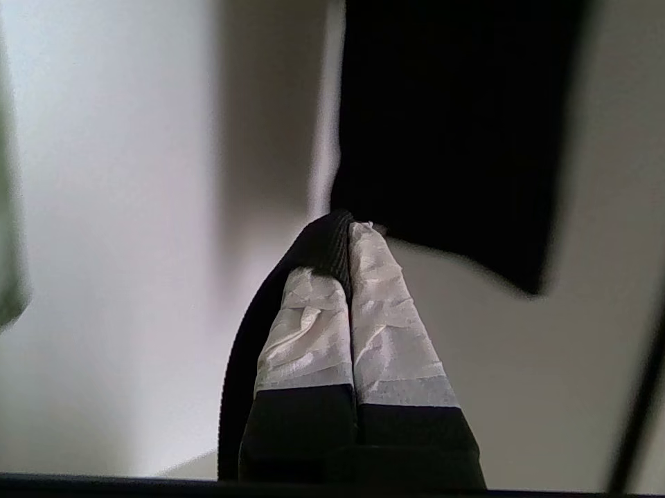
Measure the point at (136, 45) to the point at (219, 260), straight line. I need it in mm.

Approximately 283 millimeters

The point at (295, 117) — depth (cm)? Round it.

Approximately 67 centimeters

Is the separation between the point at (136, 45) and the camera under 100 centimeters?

Yes

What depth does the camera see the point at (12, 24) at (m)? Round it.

Approximately 0.39 meters

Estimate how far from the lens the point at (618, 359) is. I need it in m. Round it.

Approximately 0.55 meters

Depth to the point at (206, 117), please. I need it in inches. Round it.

Approximately 22 inches

